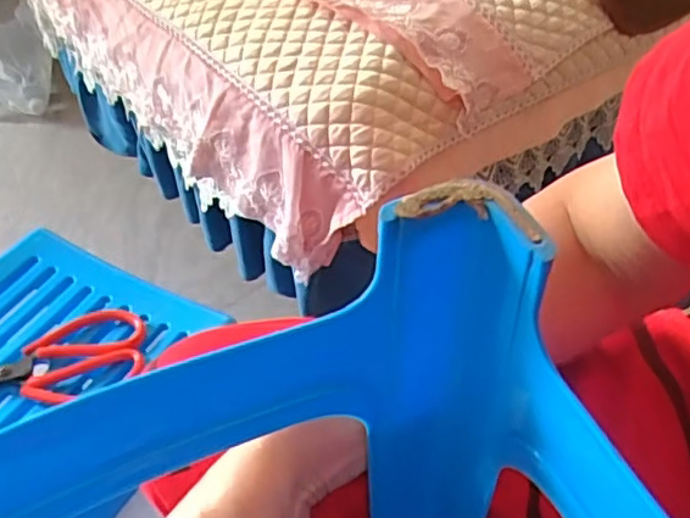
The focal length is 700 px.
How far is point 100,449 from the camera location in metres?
0.273

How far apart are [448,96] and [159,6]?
0.390m

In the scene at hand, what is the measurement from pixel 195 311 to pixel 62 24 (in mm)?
552

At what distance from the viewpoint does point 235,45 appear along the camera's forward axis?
2.504 ft

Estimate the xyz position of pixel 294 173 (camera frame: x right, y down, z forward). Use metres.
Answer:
(-0.052, -0.088, 0.716)

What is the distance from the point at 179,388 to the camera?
27.4cm

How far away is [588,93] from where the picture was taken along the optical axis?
88.5cm

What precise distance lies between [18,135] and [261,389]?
1.343 metres

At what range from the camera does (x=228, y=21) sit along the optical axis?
31.19 inches

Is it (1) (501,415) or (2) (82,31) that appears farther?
(2) (82,31)

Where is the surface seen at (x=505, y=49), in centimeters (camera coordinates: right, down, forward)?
(17.8, -23.3, 76.5)

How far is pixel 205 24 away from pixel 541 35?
1.280 ft

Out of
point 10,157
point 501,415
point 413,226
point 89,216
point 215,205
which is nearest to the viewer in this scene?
point 413,226

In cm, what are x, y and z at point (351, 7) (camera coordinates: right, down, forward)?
(0.8, -28.3, 77.5)

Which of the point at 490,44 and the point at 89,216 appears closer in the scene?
the point at 490,44

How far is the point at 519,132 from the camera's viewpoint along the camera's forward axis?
0.835m

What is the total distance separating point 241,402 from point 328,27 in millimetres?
571

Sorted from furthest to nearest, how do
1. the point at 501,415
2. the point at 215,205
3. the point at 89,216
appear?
the point at 89,216
the point at 215,205
the point at 501,415

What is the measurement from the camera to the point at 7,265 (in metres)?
0.724

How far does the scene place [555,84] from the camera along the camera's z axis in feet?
2.689

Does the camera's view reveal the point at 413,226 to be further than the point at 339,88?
No

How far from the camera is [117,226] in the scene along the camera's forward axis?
1.233 m

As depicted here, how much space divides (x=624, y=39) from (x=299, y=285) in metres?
0.516
